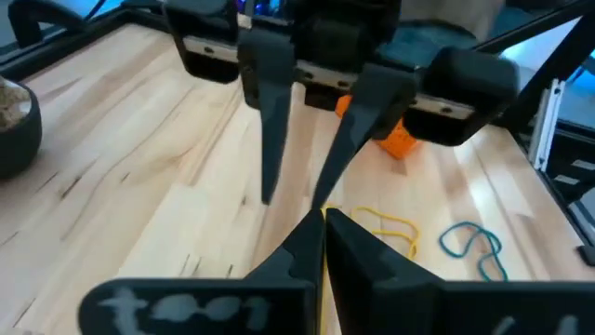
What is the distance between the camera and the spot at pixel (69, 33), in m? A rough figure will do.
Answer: 0.43 m
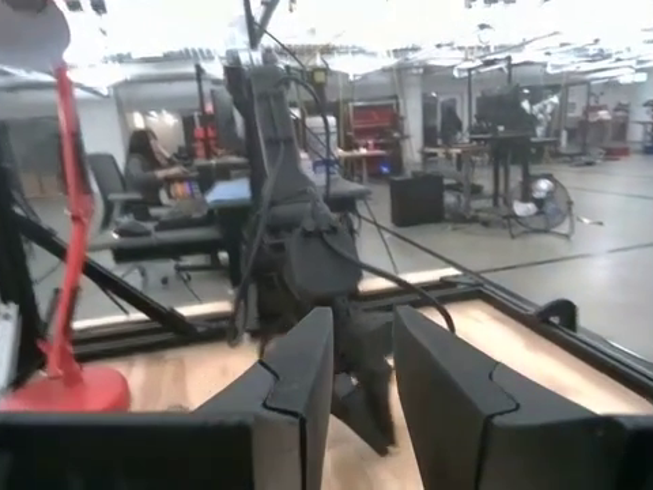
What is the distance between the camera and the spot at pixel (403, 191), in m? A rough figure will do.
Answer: 4.91 m
